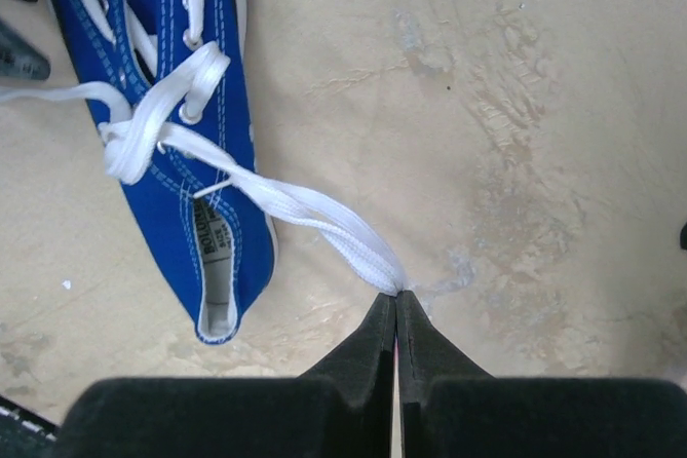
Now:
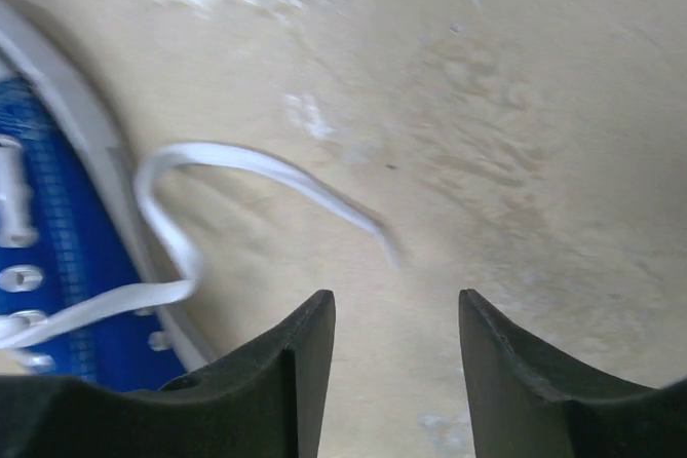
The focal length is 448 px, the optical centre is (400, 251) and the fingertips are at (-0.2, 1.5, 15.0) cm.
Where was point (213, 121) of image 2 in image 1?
[334, 6]
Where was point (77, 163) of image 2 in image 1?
out of view
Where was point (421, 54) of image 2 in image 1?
[494, 15]
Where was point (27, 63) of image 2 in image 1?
out of view
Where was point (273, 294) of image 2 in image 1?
[329, 159]
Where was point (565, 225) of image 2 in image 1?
[542, 163]
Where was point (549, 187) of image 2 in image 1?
[541, 135]
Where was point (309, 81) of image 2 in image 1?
[414, 4]
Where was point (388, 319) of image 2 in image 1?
[407, 201]
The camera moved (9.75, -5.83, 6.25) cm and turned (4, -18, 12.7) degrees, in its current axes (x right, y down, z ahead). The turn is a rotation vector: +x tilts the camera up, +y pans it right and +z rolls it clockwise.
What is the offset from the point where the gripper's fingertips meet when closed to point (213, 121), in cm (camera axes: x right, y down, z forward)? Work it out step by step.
Match in image 1: (334, 6)
Lens distortion: small
Without the rotation = (334, 6) rotated by (-4, 18, -12.7) degrees = (428, 52)
Disparity in x = 428 - 213 = 215 px
Pixels from centre = 428 - 400 = 28 px
Depth = (focal length * move right - pixels from centre * move ahead) / disparity = (448 * 9.75 - 28 * 6.25) / 215 = (4368 - 175) / 215 = 4193 / 215 = 19.5 cm
Right of the camera = (x - centre x) * depth / focal length = (213 - 400) * 19.5 / 448 = -8.1 cm
Down from the camera = (y - centre y) * depth / focal length = (121 - 251) * 19.5 / 448 = -5.7 cm
Offset = (right, down, depth) - fingertips = (-8.1, -5.7, 19.5) - (-0.2, 1.5, 15.0) = (-7.9, -7.2, 4.5) cm
Is that point where the fingertips would close? no
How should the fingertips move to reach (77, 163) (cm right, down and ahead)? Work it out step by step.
Match in image 1: out of view, so can't triangulate
Depth by eye ≈ 17.8 cm
Right of the camera ≈ -13.0 cm
Down from the camera ≈ -3.6 cm
Offset = (right, down, depth) - fingertips = (-13.0, -3.6, 17.8) - (-0.2, 1.5, 15.0) = (-12.8, -5.1, 2.8) cm
Is that point where the fingertips would close? no
